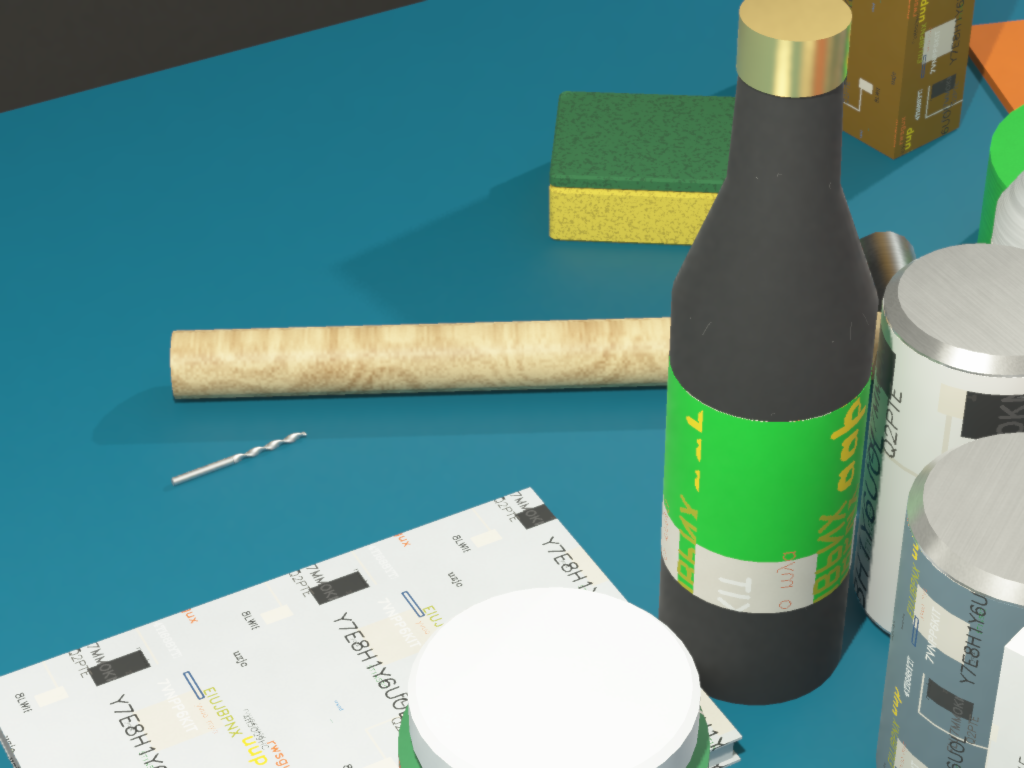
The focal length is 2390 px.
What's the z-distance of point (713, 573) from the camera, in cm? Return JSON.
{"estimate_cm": 72.9}

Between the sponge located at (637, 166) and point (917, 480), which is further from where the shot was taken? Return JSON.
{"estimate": "sponge located at (637, 166)"}

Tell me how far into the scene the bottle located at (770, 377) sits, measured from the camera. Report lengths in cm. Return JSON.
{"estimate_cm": 67.8}

